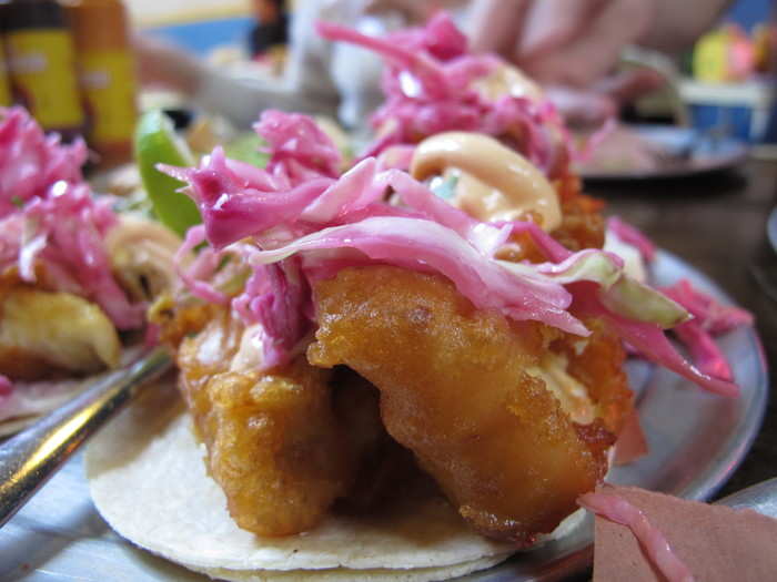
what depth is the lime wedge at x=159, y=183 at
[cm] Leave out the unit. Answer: 36.0
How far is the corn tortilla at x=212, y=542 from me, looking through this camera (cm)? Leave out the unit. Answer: 26.6
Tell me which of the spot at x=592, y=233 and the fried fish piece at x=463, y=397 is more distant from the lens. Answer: spot at x=592, y=233
